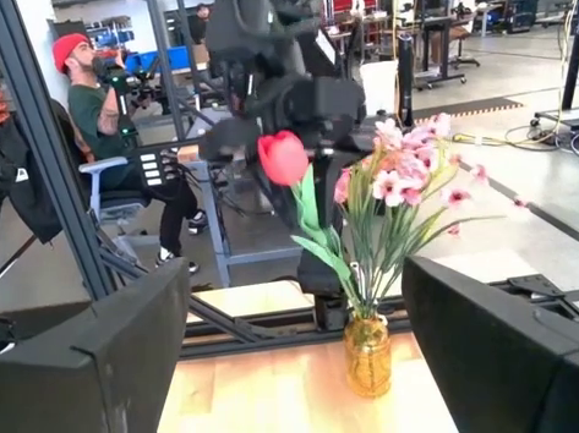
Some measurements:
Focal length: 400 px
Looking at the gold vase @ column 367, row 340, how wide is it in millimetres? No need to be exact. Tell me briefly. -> The gold vase @ column 367, row 340: about 63 mm.
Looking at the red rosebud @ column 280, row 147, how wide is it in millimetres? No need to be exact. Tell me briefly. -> The red rosebud @ column 280, row 147: about 41 mm.
